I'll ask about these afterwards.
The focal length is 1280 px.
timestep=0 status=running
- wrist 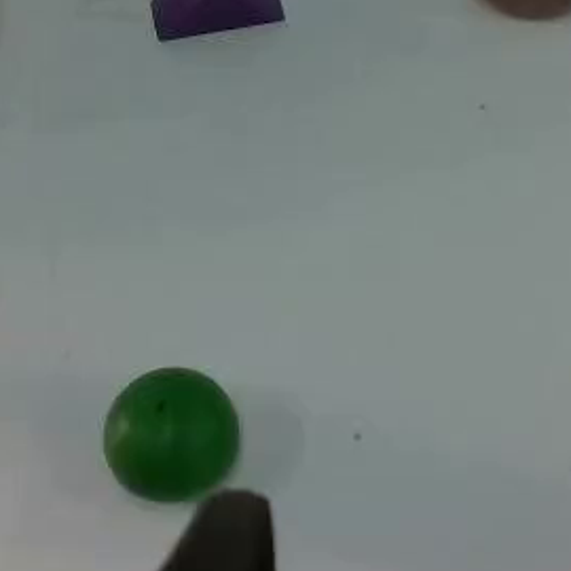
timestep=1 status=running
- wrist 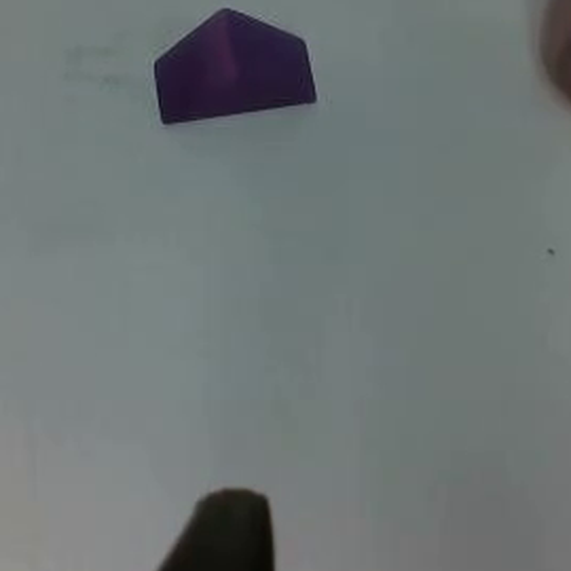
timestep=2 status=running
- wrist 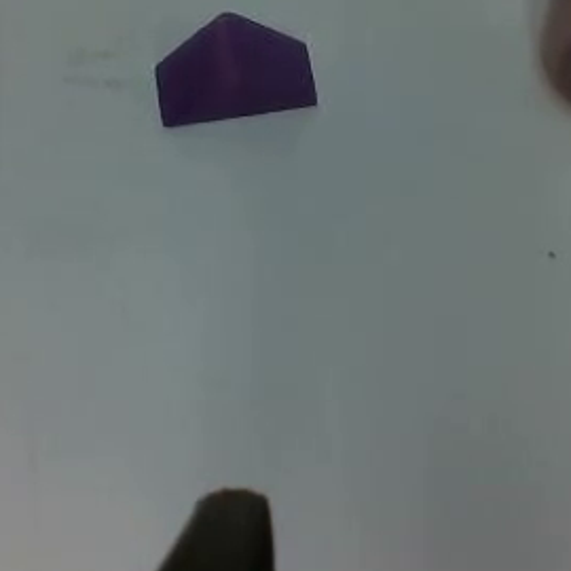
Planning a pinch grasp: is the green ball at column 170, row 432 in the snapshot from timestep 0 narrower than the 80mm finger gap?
yes
